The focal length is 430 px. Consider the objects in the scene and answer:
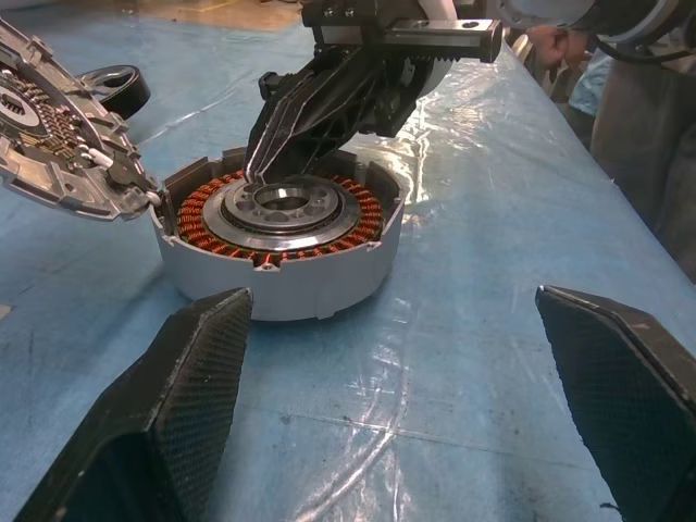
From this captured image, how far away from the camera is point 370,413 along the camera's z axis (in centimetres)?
12.2

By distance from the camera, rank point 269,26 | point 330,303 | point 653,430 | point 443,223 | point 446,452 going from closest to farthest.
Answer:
point 653,430, point 446,452, point 330,303, point 443,223, point 269,26

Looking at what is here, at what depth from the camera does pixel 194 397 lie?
0.07 meters

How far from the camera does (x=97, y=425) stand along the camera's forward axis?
0.186ft

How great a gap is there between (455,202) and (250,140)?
0.12 m

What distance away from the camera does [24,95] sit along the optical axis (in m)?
0.12

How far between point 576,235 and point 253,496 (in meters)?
0.18

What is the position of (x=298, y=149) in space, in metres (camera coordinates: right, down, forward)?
(-0.019, -0.041, 0.151)

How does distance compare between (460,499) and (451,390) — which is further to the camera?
(451,390)

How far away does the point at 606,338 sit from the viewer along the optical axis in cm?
7.5

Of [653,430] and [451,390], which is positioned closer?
[653,430]

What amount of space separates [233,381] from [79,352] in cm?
7.3

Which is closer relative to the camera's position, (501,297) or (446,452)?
(446,452)

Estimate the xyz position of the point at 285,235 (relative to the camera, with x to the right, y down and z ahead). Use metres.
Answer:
(-0.022, -0.010, 0.140)

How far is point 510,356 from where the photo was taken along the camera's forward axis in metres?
0.14

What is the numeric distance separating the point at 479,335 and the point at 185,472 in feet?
0.36

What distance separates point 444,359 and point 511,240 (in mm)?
85

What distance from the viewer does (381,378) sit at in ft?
0.43

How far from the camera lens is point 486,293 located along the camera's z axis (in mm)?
167

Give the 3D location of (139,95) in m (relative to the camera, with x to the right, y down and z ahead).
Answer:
(-0.124, -0.099, 0.245)

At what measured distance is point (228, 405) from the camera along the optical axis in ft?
0.28

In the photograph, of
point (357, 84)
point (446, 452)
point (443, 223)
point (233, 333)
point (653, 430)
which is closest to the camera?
point (653, 430)

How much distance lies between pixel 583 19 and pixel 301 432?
30.2 centimetres
